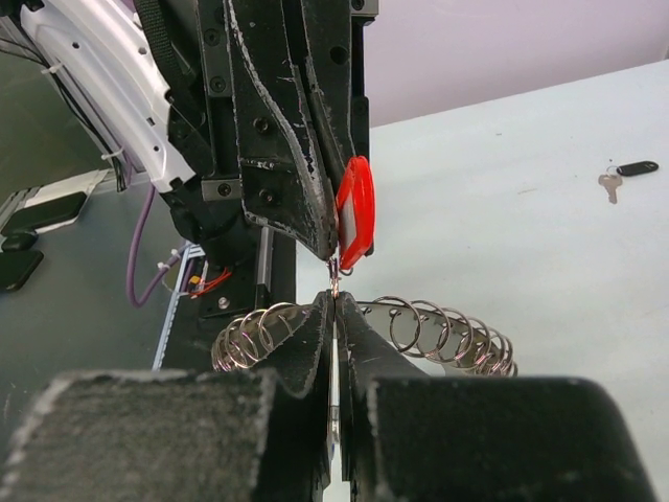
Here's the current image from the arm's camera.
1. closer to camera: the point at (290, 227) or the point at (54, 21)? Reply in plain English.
That's the point at (290, 227).
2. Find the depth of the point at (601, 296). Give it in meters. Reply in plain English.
The depth is 0.409 m.
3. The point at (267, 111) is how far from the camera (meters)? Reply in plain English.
0.170 m from the camera.
